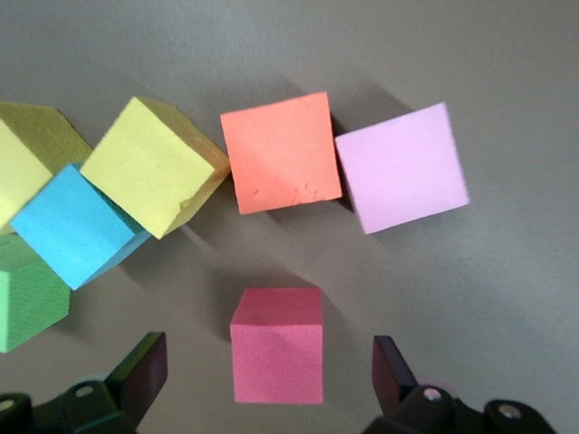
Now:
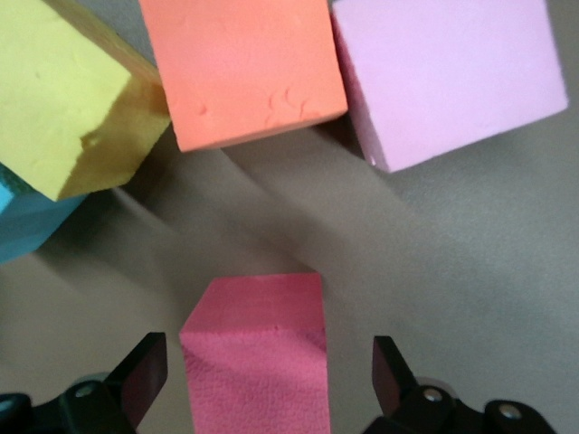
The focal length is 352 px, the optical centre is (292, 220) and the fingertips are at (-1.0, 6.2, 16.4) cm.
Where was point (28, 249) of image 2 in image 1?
[117, 263]
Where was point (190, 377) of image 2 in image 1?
[234, 353]
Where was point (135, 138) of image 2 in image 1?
[203, 196]
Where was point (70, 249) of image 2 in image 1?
[144, 262]
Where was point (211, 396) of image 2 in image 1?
[246, 366]
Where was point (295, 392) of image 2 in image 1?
[301, 366]
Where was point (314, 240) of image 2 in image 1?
[317, 266]
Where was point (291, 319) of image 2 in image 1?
[301, 319]
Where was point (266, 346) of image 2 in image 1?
[284, 336]
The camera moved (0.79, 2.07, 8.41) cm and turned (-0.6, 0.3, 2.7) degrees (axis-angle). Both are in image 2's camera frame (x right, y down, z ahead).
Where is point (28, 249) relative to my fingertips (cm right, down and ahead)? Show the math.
Same point in image 1: (117, 263)
Lens distortion: small
Without the rotation = (117, 263) rotated by (0.6, -0.3, -2.7) degrees = (117, 268)
Shift in x = 117 − 28 = 89 px
Pixels from centre = 117 − 292 = -175 px
Depth = (focal length × move right − pixels from centre × move ahead) / shift = (352 × 0.79 − (-175) × 8.41) / 89 = (278.08 − (-1471.75)) / 89 = 1749.83 / 89 = 19.7 cm
Right of the camera ≈ -15.0 cm
Down from the camera ≈ 1.6 cm
From the fingertips = (right, down, depth) − fingertips = (-15.0, 1.6, 19.7) − (-1.0, 6.2, 16.4) = (-14.0, -4.6, 3.3) cm
Between the fingers? no
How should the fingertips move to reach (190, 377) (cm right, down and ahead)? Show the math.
Same point in image 1: (234, 353)
Lens distortion: small
Without the rotation = (234, 353) rotated by (0.6, -0.3, -2.7) degrees = (239, 352)
Shift in x = 239 − 190 = 49 px
Pixels from centre = 239 − 292 = -53 px
Depth = (focal length × move right − pixels from centre × move ahead) / shift = (352 × 0.79 − (-53) × 8.41) / 49 = (278.08 − (-445.73)) / 49 = 723.81 / 49 = 14.8 cm
Right of the camera = (x − centre x) × depth / focal length = (190 − 292) × 14.8 / 352 = -4.3 cm
Down from the camera = (y − centre y) × depth / focal length = (377 − 220) × 14.8 / 352 = 6.6 cm
From the fingertips = (right, down, depth) − fingertips = (-4.3, 6.6, 14.8) − (-1.0, 6.2, 16.4) = (-3.3, 0.4, -1.6) cm
Between the fingers? maybe
